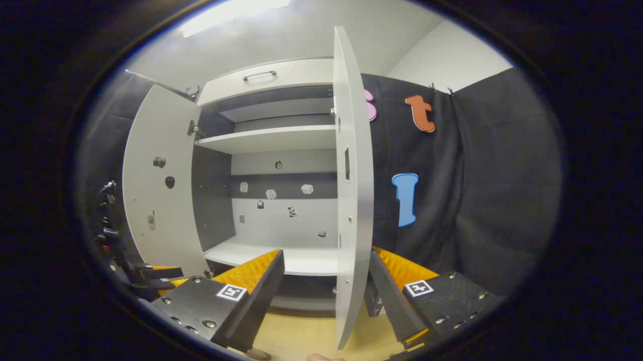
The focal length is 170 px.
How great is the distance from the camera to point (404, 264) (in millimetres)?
98

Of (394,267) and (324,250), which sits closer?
(394,267)

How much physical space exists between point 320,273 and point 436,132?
0.91 meters

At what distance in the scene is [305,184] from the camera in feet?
2.25

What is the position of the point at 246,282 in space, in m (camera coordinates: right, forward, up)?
(-0.052, 0.082, -0.078)

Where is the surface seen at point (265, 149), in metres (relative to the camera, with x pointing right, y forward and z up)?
(-0.216, 0.585, 0.152)

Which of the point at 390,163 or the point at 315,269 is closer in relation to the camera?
the point at 315,269

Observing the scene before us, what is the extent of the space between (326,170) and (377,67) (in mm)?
2112

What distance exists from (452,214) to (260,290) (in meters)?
0.95

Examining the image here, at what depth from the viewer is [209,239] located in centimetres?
47.0

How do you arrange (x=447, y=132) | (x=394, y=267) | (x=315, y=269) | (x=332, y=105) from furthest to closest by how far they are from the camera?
(x=447, y=132)
(x=332, y=105)
(x=315, y=269)
(x=394, y=267)

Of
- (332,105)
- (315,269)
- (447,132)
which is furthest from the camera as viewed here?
(447,132)

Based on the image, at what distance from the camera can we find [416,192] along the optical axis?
2.166 feet

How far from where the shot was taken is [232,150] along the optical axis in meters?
0.58

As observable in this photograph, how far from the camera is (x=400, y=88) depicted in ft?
2.24

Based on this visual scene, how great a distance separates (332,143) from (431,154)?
537mm

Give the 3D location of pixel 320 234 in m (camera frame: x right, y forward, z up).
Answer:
(-0.004, 0.676, -0.260)

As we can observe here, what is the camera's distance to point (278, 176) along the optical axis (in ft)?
2.26

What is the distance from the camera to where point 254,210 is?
69.2cm

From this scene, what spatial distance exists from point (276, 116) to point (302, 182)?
0.35 meters

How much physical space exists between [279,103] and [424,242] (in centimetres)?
97.2

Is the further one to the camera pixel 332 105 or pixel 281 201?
pixel 281 201

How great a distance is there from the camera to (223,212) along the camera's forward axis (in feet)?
1.95
